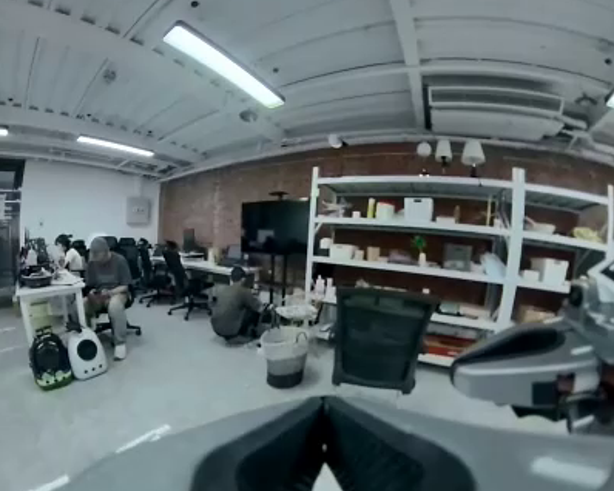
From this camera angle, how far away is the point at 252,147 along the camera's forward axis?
3.654 m

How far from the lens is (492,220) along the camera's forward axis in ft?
5.882

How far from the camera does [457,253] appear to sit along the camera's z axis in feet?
6.183

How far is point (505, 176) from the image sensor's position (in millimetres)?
2076

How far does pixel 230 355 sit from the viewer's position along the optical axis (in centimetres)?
205.7

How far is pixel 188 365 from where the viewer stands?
70.70 inches

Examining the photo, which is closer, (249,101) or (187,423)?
(187,423)

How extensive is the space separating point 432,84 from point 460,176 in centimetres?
102.5

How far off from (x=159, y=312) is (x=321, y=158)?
3166mm

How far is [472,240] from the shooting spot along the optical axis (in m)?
2.191

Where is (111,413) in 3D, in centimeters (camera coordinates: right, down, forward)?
(-130.7, 104.5, 102.2)

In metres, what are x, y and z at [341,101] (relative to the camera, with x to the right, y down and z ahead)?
(0.382, -1.651, 2.486)

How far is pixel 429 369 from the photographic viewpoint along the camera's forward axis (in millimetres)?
1870

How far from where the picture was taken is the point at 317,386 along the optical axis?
5.455 feet

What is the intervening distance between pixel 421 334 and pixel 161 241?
5330 mm

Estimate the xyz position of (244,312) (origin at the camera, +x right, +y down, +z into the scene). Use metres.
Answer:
(-0.680, 0.714, 2.394)

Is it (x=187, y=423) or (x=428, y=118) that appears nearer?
(x=187, y=423)

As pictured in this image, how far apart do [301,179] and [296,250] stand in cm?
107.7

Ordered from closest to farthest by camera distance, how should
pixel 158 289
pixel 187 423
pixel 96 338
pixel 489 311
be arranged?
pixel 187 423 → pixel 96 338 → pixel 489 311 → pixel 158 289

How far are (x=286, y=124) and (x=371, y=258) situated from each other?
2.209m

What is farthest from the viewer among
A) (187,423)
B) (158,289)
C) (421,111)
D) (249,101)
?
(158,289)

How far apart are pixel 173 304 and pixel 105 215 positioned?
2293mm

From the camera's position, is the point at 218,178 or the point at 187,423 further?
the point at 218,178
